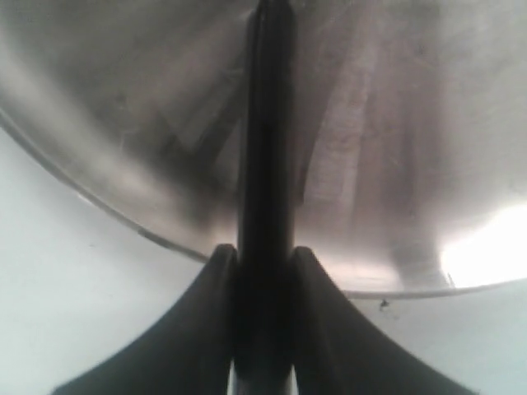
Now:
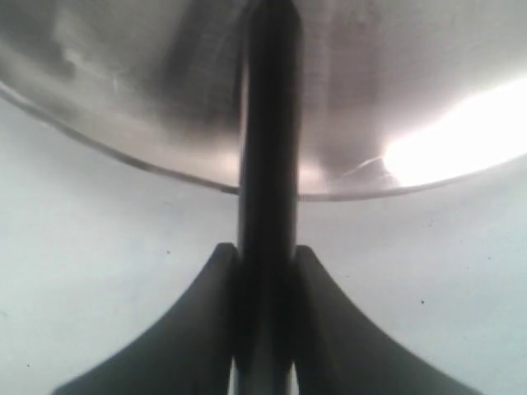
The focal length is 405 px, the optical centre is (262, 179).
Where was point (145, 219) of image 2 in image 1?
hidden
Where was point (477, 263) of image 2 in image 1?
out of view
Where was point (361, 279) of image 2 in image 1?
out of view
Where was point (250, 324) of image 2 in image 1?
moved
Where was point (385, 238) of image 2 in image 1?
hidden
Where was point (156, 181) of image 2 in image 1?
hidden
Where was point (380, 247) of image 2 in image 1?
hidden
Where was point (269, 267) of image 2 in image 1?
moved
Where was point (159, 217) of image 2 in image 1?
hidden
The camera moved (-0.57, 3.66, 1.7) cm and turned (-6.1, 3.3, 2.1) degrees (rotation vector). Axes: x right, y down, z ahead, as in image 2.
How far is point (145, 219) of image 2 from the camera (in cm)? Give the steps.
Match in image 1: hidden, so can't triangulate
Estimated depth ≈ 14.8 cm
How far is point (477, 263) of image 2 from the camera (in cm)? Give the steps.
Match in image 1: out of view, so can't triangulate
Estimated depth ≈ 17.0 cm
